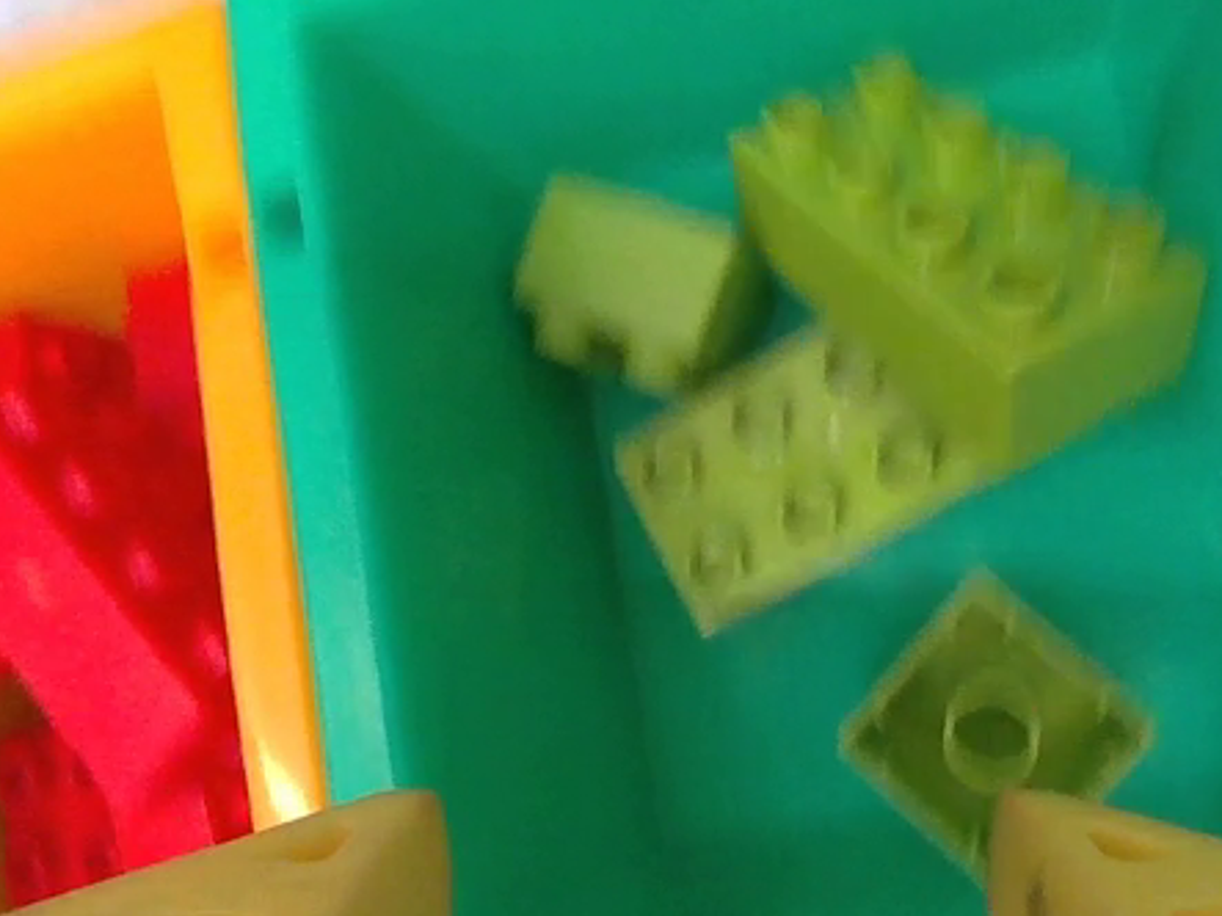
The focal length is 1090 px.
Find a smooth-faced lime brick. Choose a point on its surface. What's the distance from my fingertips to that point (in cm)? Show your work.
Where the fingertips would meet: at (719, 846), depth: about 9.3 cm
Smooth-faced lime brick: at (646, 288), depth: about 15.8 cm
Ahead = object depth - fingertip depth = 15.8 - 9.3 = 6.5 cm
Right of the fingertips: about -1.0 cm
Down from the fingertips: about -5.7 cm
Total distance = sqrt(ahead^2 + right^2 + down^2) = sqrt(6.5^2 + (-1.0)^2 + (-5.7)^2) = 8.7 cm
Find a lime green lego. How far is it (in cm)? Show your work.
Position in the image: (991, 707)
Opposite edges: (918, 823), (1072, 646)
Apparent size = sqrt((1072 - 918)^2 + (823 - 646)^2) = 235 px
Real size: about 3.3 cm
Depth = focal length * real size / apparent size = 1090 * 3.3 / 235 = 15.3 cm
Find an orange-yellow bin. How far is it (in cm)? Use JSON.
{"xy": [70, 164], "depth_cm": 15.1}
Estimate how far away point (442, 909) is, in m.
0.092
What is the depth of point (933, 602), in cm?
17.7
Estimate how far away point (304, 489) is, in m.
0.121
